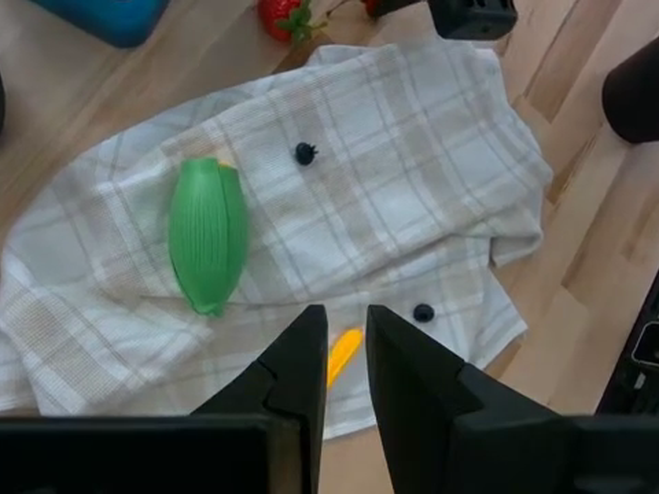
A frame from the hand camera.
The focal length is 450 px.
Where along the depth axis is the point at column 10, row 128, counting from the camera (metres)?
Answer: 0.265 metres.
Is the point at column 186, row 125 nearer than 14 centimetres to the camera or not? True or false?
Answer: False.
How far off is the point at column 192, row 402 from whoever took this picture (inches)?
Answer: 11.2 inches.
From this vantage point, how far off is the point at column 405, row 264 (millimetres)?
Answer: 343 millimetres.
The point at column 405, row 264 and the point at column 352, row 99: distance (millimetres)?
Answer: 128 millimetres.
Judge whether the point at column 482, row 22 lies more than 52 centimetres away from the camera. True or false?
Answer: False.
